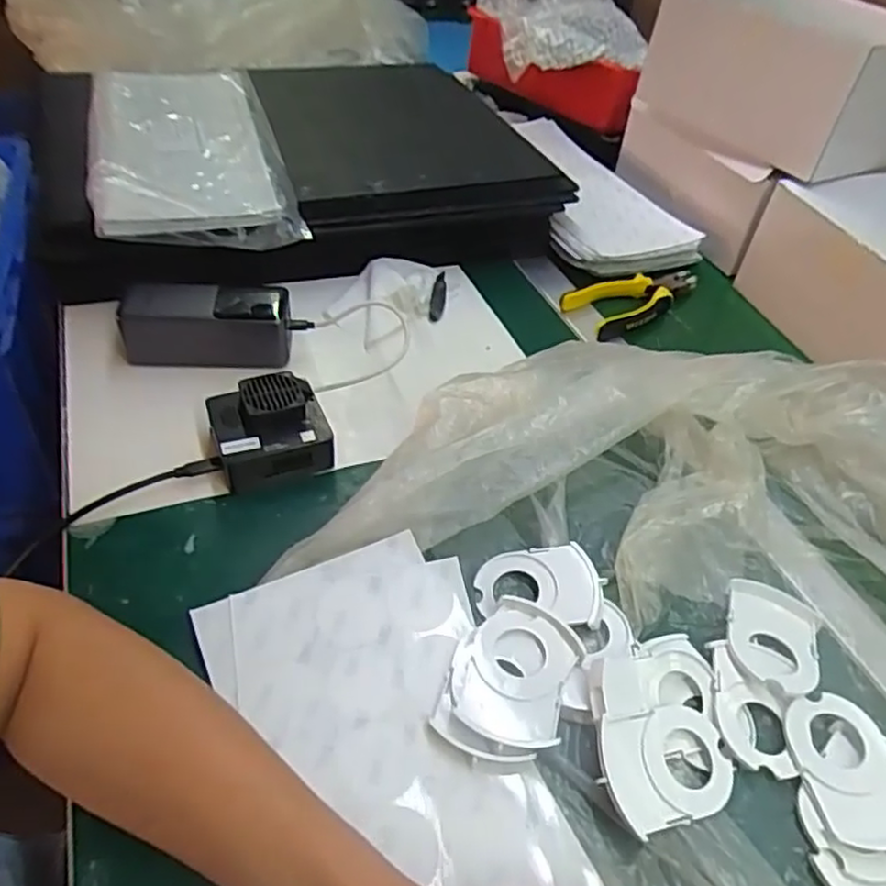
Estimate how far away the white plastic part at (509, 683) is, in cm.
38.8
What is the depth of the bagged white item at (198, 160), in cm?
64.9
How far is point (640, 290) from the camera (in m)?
0.68
